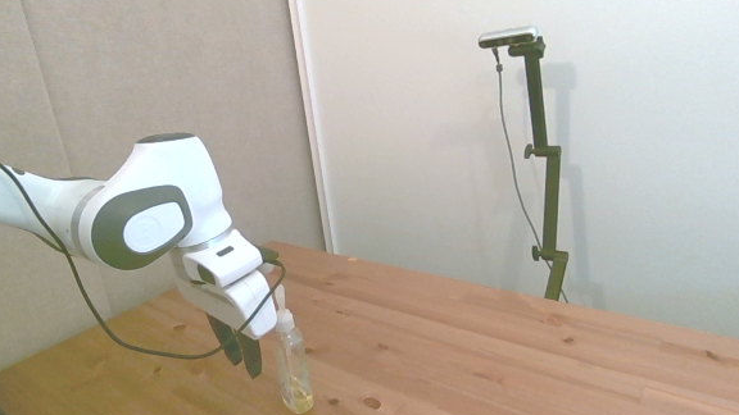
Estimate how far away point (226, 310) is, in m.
0.644
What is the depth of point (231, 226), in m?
0.645
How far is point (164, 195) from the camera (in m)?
0.555
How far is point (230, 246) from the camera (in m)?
0.626
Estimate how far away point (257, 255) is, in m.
0.616
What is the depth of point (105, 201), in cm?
52.6
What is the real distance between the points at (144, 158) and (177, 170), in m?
0.038
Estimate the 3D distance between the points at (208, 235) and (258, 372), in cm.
21.7
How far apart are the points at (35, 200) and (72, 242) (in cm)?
6.8
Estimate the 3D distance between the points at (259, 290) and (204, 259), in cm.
7.5
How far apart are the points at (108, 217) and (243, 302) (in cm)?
17.8
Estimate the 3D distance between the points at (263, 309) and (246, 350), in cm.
9.5
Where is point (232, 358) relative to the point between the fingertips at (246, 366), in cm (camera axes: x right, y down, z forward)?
-2.3, -0.8, 1.3
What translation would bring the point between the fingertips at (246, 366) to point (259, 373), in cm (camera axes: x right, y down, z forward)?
2.3, 0.0, -2.6
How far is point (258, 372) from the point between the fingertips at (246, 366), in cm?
3.5
